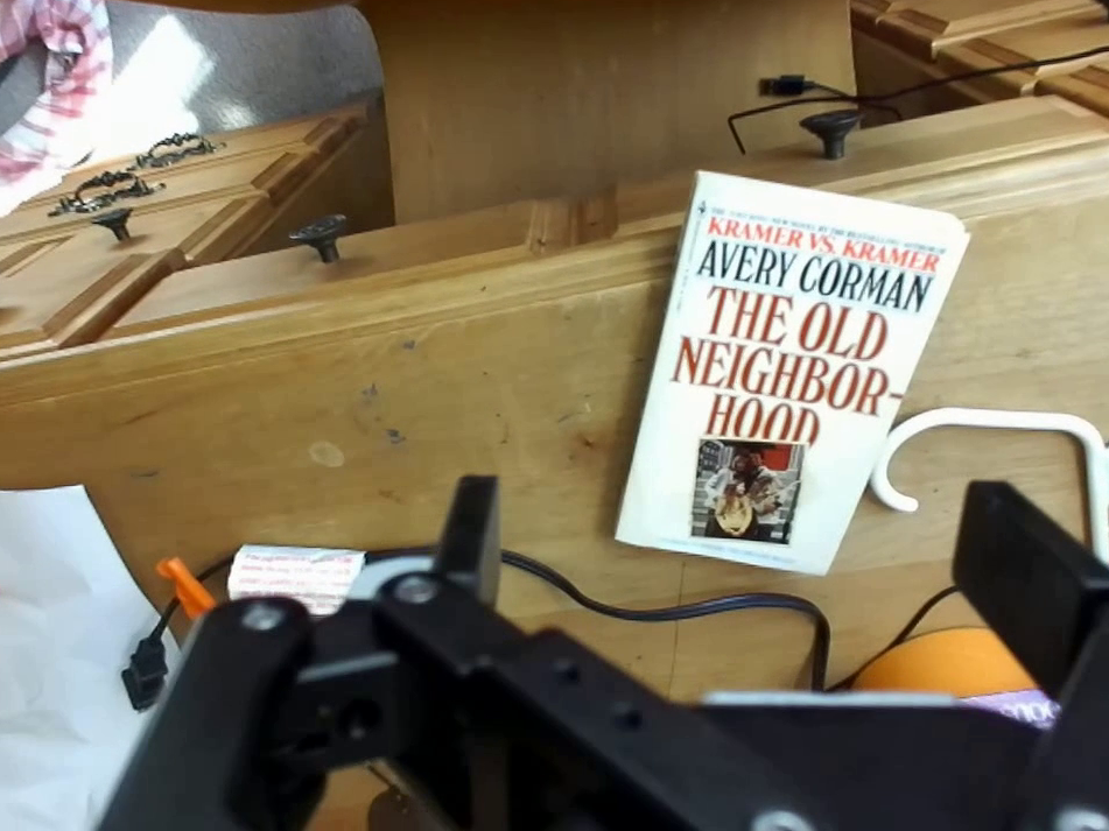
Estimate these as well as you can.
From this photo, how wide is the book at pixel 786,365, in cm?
Close to 11 centimeters.
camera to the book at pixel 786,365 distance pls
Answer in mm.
Somewhere near 360 millimeters.
